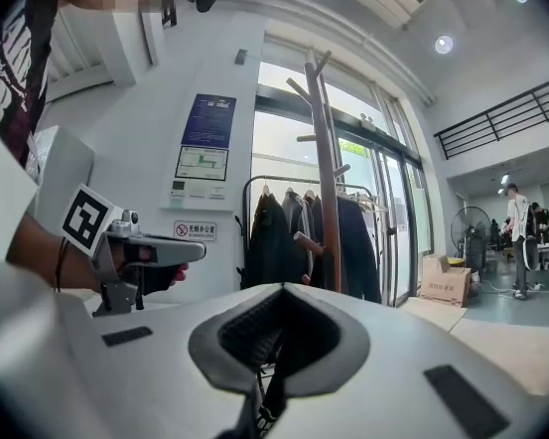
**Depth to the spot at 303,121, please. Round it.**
about 151 centimeters

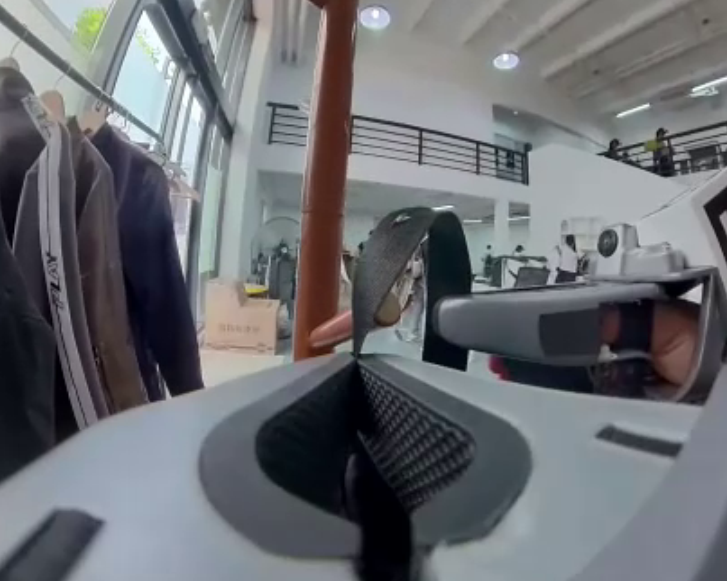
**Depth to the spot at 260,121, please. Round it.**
about 337 centimeters

